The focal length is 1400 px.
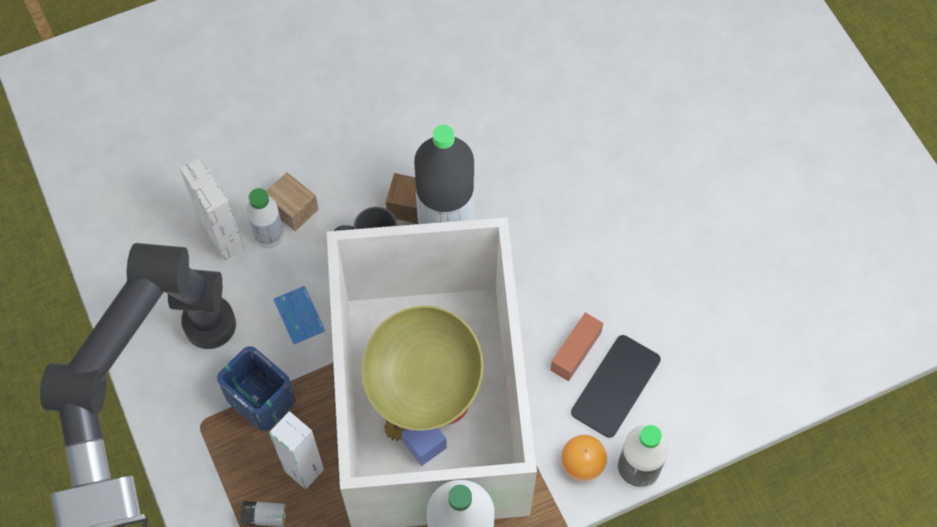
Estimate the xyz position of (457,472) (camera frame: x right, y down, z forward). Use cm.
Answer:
(-1.5, 27.6, 184.6)

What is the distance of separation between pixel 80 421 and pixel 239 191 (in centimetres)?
60.3

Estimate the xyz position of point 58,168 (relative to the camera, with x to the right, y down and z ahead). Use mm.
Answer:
(-674, -156, 2293)

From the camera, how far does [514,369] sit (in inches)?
75.56

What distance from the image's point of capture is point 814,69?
2.378 meters

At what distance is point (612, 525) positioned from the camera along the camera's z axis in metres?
2.883

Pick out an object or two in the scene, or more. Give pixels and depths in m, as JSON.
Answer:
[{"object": "bottle", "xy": [643, 457], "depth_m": 1.953}, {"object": "block", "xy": [424, 443], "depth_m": 2.040}]

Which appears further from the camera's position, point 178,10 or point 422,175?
point 178,10

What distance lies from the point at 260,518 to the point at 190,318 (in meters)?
0.323

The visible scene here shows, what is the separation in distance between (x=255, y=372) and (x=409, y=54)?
24.60 inches

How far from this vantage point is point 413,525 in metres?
2.034

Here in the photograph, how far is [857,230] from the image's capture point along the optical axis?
7.371 ft

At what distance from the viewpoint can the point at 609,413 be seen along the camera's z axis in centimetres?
210.4

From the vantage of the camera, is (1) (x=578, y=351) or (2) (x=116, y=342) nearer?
(2) (x=116, y=342)

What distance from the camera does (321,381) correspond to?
84.03 inches

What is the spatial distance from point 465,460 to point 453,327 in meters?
0.233

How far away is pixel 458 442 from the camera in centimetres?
209.0

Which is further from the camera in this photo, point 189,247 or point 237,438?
point 189,247
